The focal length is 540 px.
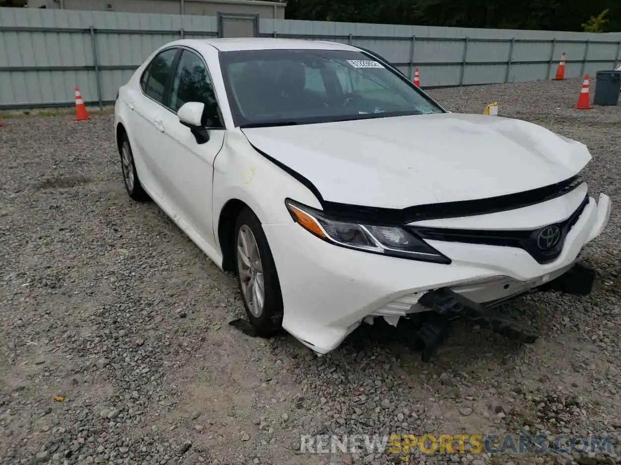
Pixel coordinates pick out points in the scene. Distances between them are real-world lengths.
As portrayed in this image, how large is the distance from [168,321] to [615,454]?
2.46 meters

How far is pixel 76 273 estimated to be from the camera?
13.1 ft

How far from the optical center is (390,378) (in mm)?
2764

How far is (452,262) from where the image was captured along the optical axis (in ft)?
7.53

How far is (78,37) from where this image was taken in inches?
487

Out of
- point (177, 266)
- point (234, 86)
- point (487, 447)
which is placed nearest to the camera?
point (487, 447)

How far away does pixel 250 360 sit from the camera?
9.62 feet

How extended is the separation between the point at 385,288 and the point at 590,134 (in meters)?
8.47

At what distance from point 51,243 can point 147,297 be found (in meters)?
1.46

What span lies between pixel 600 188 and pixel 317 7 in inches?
1523

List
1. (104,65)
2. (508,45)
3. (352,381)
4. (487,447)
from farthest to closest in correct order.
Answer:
(508,45) → (104,65) → (352,381) → (487,447)

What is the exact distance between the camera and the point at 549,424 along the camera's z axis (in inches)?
95.4

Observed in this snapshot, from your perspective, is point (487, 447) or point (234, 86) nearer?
point (487, 447)

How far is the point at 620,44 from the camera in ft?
76.7

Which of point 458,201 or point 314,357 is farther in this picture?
point 314,357

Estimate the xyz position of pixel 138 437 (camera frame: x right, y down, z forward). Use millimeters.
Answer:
(-767, 915, 2392)

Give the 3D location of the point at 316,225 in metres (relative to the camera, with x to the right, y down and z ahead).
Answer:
(0.03, -0.03, 2.41)

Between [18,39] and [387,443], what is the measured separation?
496 inches

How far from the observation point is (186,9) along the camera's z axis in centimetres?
1639

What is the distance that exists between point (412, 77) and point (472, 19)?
24700 mm

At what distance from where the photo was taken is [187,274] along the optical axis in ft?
13.1

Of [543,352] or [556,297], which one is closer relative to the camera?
[543,352]

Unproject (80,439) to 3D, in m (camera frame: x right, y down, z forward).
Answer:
(-1.02, 0.92, 2.38)
